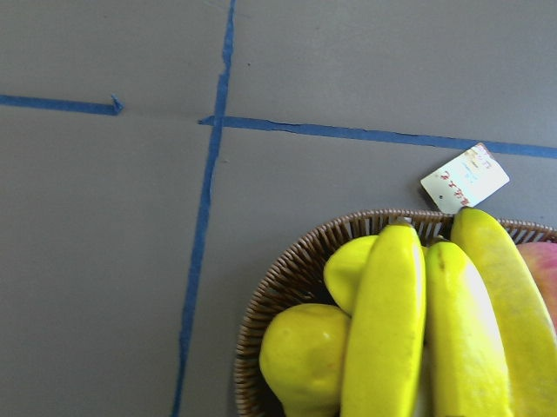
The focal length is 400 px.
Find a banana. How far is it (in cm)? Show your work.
Position in the image: (385, 336)
Edge pixels: (353, 317), (423, 325)
Span in the image = sqrt((423 - 353)**2 + (325 - 317)**2) = 70 px
True span ~ 3.9 cm
Distance = focal length * true span / span in the image = 400 * 3.9 / 70 = 22.3 cm
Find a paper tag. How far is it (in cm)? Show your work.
Position in the image: (466, 180)
Edge pixels: (451, 160), (479, 202)
Span in the image = sqrt((479 - 451)**2 + (202 - 160)**2) = 50 px
True span ~ 4.2 cm
Distance = focal length * true span / span in the image = 400 * 4.2 / 50 = 33.6 cm
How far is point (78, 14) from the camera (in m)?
0.380
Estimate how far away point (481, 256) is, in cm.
26.3
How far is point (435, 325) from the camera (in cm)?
23.1
